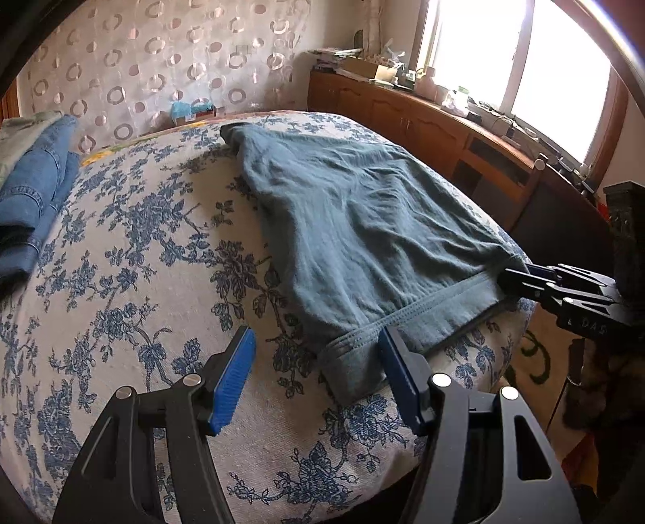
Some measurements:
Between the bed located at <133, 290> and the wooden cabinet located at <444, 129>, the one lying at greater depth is the wooden cabinet.
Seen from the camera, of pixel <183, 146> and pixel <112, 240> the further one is pixel <183, 146>.
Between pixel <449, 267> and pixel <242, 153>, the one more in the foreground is pixel <449, 267>.
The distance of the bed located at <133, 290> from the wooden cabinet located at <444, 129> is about 1.373m.
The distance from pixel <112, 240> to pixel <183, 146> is 0.186m.
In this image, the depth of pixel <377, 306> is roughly 0.134m.
